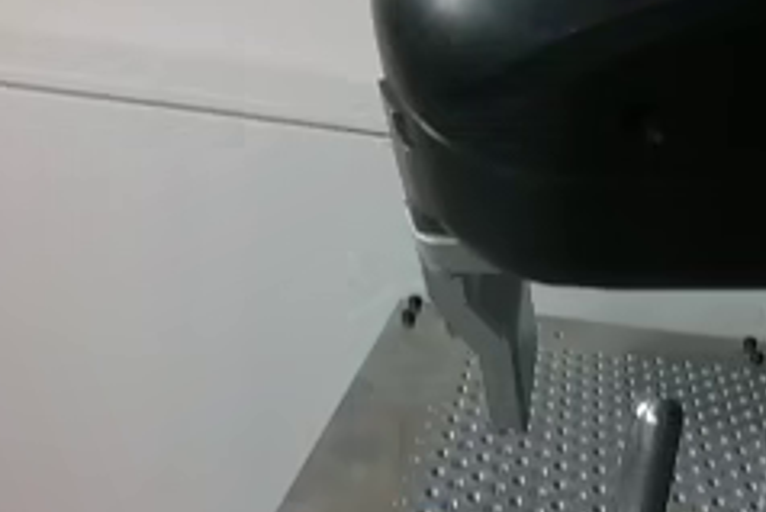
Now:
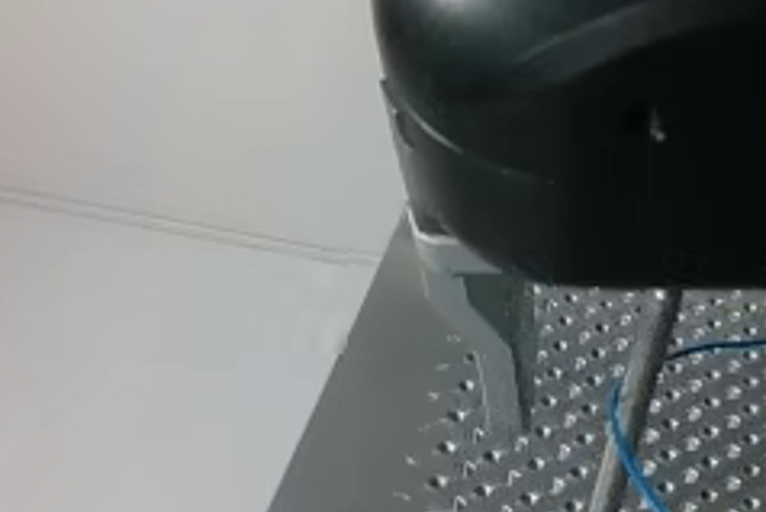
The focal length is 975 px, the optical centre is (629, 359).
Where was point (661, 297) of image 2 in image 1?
[658, 419]
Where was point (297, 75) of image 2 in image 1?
[196, 411]
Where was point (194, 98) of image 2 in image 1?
[80, 444]
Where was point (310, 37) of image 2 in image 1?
[212, 370]
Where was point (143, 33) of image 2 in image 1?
[29, 380]
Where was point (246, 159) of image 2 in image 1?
[134, 507]
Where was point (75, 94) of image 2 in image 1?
out of view
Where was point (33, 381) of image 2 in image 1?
out of view
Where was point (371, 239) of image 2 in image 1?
out of view
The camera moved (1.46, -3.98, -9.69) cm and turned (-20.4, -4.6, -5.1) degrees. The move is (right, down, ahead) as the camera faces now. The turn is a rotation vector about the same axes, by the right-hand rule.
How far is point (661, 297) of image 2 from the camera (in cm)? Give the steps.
Match in image 1: (658, 419)
Lens distortion: small
Corrected for the turn = (658, 419) rotated by (20.4, 4.6, 5.1) degrees = (751, 69)
Parallax in y = 69 - 297 = -228 px
Pixels from centre = 69 - 359 = -290 px
Depth = (focal length * move down - pixels from centre * move ahead) / parallax = (975 * (-3.98) - (-290) * (-9.69)) / (-228) = (-3880.5 - 2810.1) / (-228) = -6690.6 / (-228) = 29.3 cm
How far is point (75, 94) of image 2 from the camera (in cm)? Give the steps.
Match in image 1: out of view, so can't triangulate
Depth ≈ 133.4 cm
